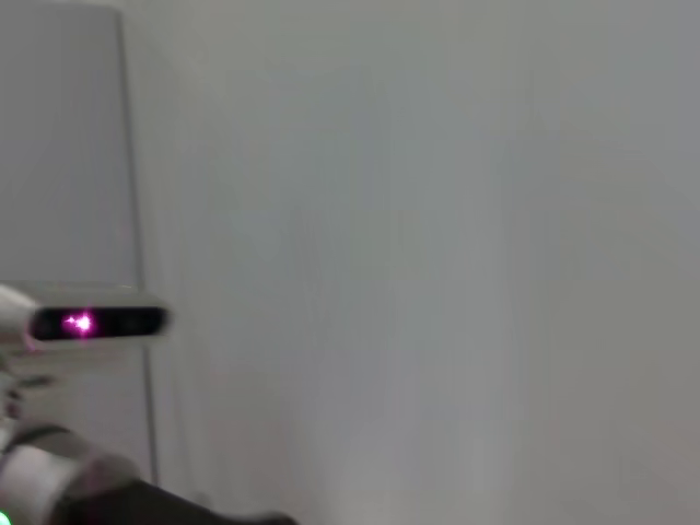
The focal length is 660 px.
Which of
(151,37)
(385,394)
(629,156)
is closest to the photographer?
(629,156)

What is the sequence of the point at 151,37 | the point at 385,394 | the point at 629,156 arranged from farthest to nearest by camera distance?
the point at 151,37
the point at 385,394
the point at 629,156

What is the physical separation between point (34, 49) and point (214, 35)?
0.38 meters

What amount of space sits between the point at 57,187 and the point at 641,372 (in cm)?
96.9

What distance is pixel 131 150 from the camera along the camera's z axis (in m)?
1.22

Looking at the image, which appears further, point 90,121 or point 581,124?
point 90,121

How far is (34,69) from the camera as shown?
1.09 meters

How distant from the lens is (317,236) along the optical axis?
2.555 ft

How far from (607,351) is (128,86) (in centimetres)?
103.2

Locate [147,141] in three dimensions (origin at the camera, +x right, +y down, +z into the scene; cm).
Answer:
(-37.1, -21.6, 117.6)

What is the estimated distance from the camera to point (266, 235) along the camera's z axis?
0.87m

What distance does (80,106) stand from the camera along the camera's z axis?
3.715 ft

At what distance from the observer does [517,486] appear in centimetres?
55.3

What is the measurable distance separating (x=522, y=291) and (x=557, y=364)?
64 millimetres

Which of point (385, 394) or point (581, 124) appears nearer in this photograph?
point (581, 124)

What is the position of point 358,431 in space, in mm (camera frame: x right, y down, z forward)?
(1, 192, 760)

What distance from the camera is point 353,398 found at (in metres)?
0.76

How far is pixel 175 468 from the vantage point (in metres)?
1.24

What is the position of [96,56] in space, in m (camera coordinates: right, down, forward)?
(-0.449, -0.359, 1.153)

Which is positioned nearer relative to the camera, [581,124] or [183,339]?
[581,124]

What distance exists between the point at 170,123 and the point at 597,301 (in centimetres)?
80.2

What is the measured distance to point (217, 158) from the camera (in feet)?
3.10

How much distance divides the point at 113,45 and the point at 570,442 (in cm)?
103.3
